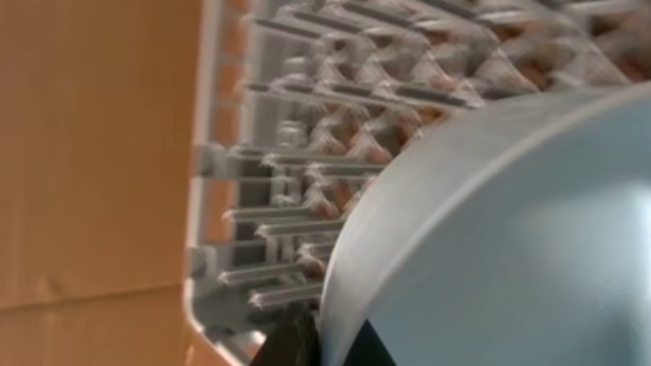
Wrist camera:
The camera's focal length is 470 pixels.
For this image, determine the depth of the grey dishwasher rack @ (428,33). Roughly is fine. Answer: Roughly 13 in
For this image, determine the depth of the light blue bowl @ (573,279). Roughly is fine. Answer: Roughly 5 in
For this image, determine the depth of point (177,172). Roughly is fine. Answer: Roughly 24 in
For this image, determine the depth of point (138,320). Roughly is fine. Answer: Roughly 25 in
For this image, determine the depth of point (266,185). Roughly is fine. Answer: Roughly 18 in
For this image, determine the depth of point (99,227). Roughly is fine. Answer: Roughly 22 in
